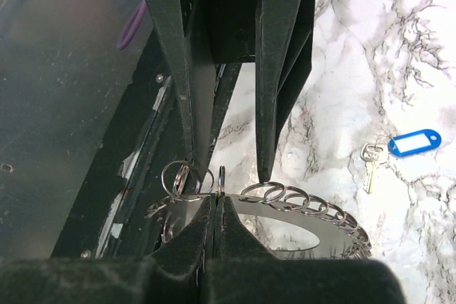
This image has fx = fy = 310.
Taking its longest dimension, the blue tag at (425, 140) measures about 5.0 cm.
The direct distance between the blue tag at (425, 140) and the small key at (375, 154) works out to 4.8 cm.
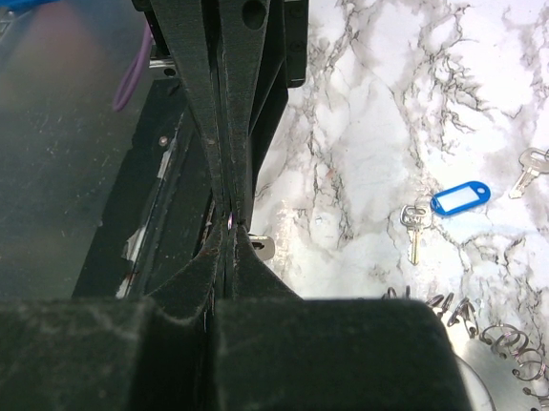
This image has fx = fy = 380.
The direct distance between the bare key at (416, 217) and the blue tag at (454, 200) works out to 3.4 cm.
